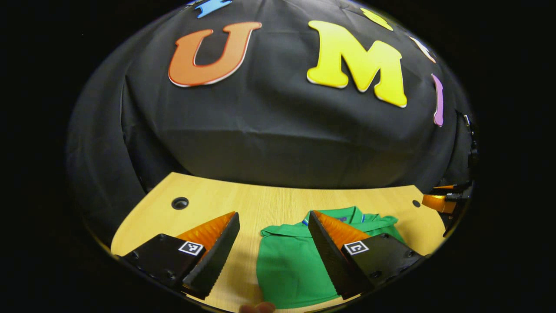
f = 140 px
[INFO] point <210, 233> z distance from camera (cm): 9.0
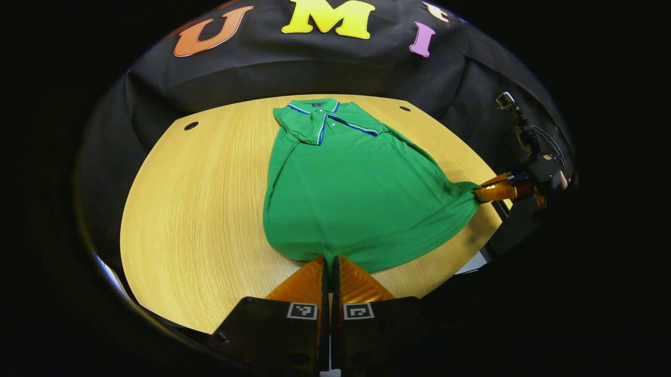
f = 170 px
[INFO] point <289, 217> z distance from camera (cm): 21.1
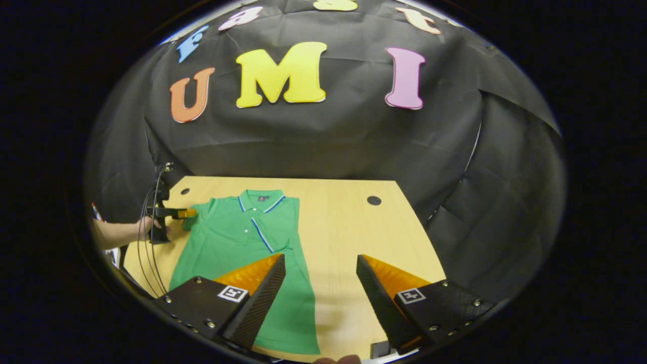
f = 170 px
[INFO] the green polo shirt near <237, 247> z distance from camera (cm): 37.0
